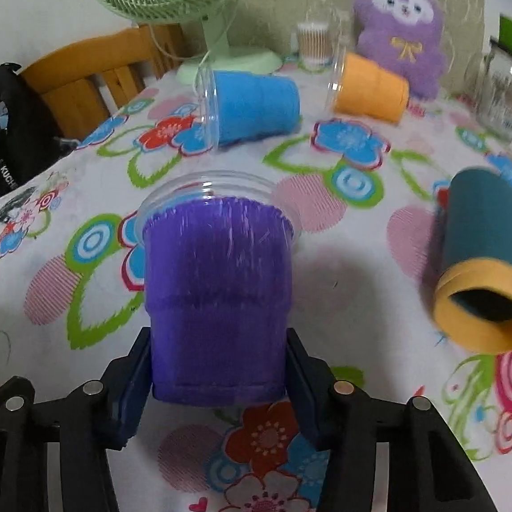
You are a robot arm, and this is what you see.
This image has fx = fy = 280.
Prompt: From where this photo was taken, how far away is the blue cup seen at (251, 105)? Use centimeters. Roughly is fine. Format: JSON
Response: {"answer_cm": 19}

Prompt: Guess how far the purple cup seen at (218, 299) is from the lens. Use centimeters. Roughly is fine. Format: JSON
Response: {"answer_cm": 9}

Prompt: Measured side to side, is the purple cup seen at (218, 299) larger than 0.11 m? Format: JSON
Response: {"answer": false}

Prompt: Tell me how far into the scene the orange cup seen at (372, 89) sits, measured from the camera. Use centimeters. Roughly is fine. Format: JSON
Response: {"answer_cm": 19}

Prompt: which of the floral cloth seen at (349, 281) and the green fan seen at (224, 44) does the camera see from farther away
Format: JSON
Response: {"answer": "green fan"}

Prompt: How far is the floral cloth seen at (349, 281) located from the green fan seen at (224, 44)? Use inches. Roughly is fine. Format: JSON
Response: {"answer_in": 16}

